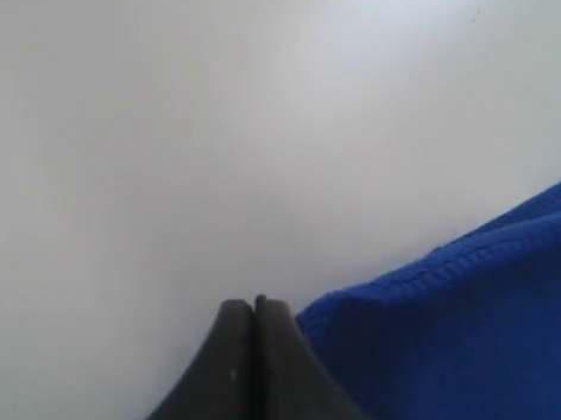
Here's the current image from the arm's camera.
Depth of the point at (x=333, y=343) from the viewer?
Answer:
The camera is 18.1 cm from the point at (x=333, y=343).
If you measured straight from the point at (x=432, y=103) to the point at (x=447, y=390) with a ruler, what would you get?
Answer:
12.0 cm or so.
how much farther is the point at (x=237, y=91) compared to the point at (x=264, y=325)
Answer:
Looks like 11.6 cm.
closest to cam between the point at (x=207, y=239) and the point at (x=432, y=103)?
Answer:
the point at (x=207, y=239)
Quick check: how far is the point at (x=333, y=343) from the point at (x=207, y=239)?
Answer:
Just about 5.1 cm.
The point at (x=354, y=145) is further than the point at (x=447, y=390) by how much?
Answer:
The point at (x=354, y=145) is 4.2 cm farther back.
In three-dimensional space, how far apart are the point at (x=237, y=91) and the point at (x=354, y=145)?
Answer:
Just about 5.0 cm.
